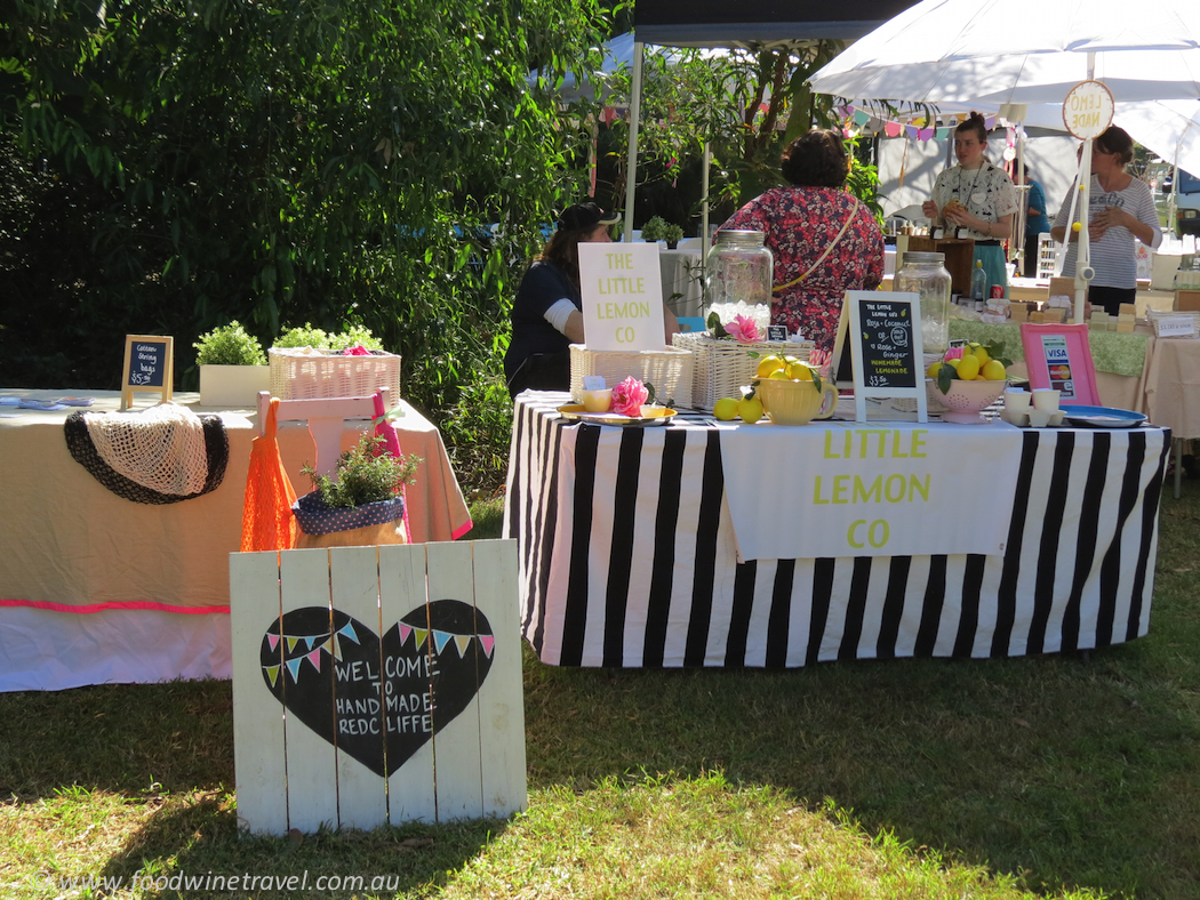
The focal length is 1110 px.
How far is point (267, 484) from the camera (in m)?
2.656
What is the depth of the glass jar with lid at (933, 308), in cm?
365.2
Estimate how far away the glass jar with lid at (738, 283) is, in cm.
345.7
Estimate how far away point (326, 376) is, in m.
3.132
